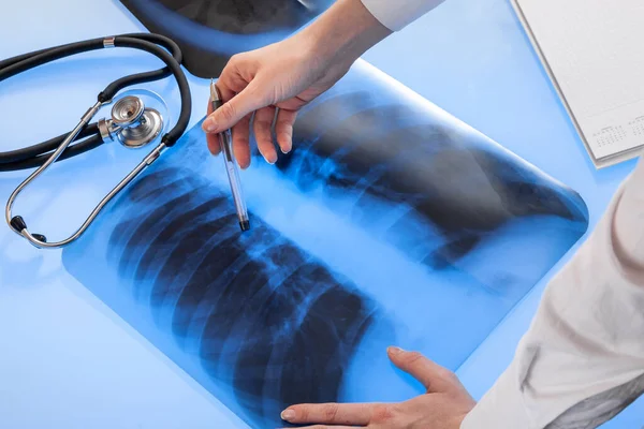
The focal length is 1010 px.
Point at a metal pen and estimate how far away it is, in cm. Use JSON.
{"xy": [230, 163], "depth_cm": 87.8}
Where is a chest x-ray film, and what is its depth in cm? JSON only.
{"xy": [330, 250], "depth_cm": 87.5}
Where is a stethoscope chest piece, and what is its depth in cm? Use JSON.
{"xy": [131, 123], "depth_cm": 92.2}
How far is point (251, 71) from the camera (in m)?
0.881
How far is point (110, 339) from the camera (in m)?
0.861
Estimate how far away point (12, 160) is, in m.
0.913
